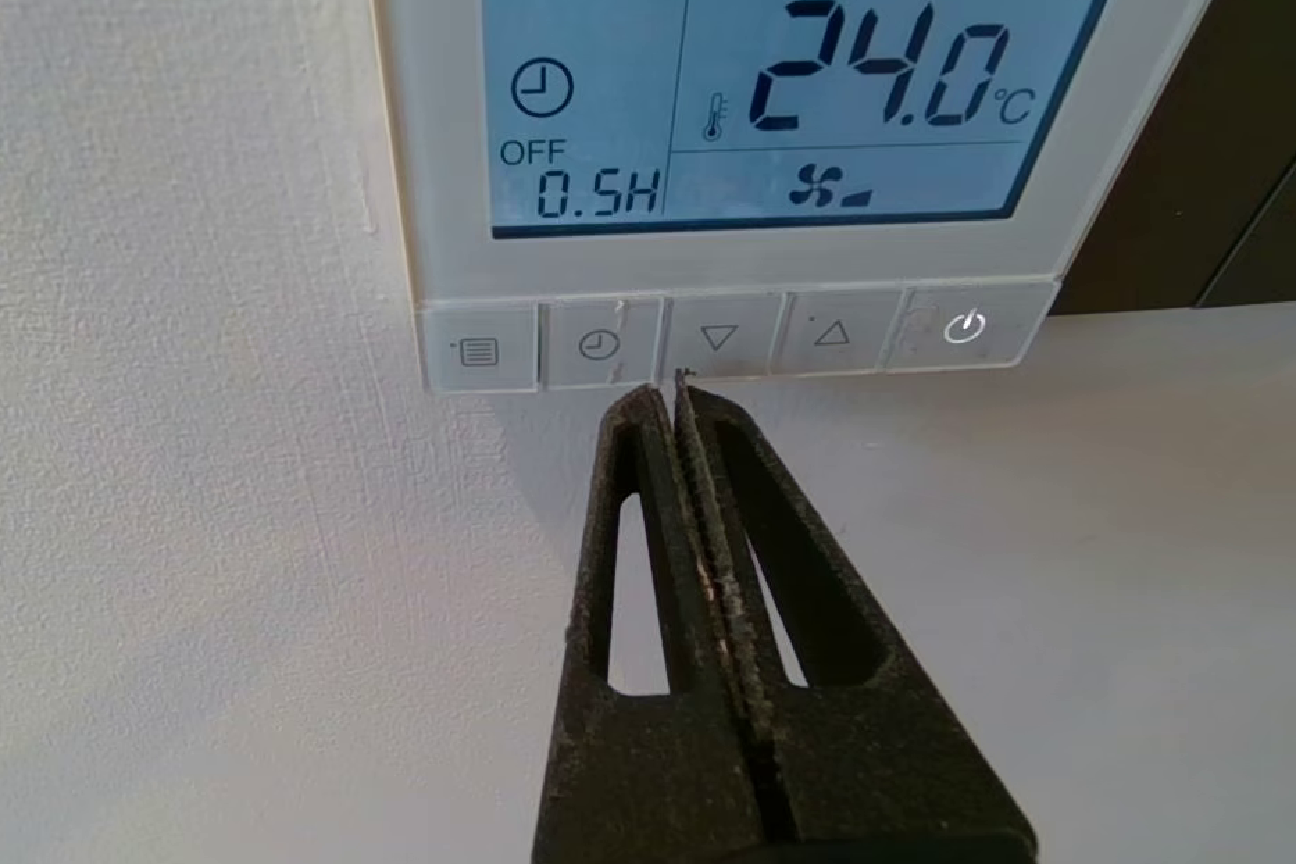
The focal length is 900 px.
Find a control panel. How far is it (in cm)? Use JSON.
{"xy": [763, 266], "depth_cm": 10.8}
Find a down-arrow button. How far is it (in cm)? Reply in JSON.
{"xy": [718, 339], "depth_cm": 11.6}
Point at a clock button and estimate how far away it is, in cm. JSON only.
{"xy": [600, 345], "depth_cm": 11.5}
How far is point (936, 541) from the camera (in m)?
0.18
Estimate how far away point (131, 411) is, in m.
0.14
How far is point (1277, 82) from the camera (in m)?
0.10
